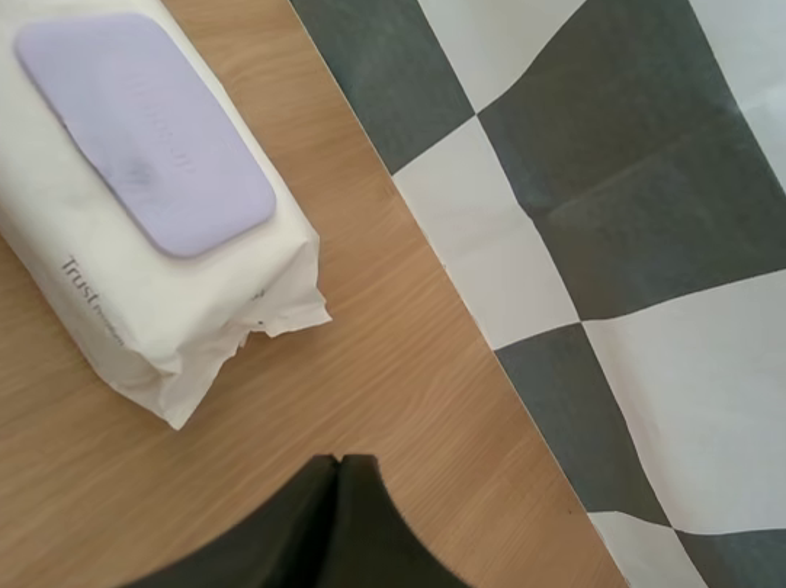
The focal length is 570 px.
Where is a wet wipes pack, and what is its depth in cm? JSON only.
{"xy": [93, 134], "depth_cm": 22.2}
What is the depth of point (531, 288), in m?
0.39
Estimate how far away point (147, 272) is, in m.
0.23
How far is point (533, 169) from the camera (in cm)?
34.8
